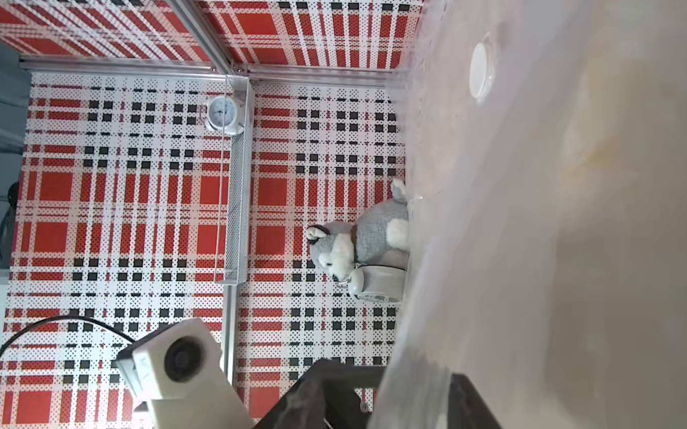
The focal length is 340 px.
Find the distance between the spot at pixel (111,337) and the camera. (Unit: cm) About 86.0 cm
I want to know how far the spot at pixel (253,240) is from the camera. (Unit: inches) About 34.2 in
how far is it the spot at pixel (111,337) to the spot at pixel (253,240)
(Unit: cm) About 38.0 cm
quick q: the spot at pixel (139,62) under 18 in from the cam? No
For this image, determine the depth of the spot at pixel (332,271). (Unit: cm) About 70.9 cm
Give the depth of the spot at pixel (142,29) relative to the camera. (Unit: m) About 0.771 m
